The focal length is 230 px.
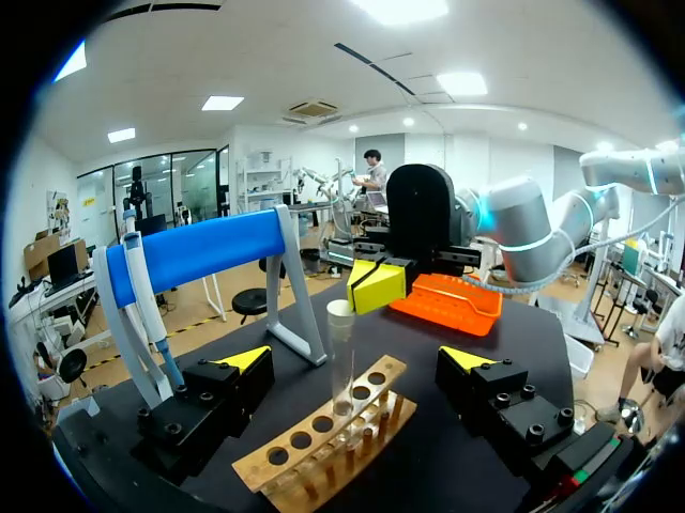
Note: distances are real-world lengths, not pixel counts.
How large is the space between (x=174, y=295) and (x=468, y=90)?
181.81 inches

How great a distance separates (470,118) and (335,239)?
133.59 inches

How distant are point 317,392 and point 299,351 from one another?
10.1 cm

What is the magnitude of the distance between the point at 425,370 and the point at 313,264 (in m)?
2.447

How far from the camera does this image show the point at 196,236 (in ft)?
0.767

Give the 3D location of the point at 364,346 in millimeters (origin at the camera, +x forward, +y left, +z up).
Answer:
(433, -23, -159)

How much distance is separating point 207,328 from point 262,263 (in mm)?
822

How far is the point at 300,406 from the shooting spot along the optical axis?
0.956ft

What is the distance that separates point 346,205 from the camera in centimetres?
302.2

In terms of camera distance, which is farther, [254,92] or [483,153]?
[483,153]

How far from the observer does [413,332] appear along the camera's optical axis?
0.471 metres

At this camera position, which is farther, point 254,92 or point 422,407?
point 254,92

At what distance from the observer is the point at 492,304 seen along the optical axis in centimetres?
51.1

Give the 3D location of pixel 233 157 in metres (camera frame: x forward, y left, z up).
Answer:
(3.851, 2.476, 2.274)

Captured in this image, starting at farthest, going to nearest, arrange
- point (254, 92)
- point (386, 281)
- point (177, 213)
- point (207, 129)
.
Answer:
1. point (207, 129)
2. point (254, 92)
3. point (177, 213)
4. point (386, 281)

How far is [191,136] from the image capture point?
11.714 ft

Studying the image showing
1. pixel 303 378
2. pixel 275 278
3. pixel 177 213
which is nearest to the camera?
pixel 303 378

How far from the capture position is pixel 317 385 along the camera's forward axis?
0.336m

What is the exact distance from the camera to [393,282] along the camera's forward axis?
15.6 centimetres

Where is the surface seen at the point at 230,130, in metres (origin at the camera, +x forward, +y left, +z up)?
(3.827, 2.712, 3.019)

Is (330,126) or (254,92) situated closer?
(254,92)

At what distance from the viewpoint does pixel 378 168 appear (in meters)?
3.144

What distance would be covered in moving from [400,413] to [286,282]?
2.423 metres
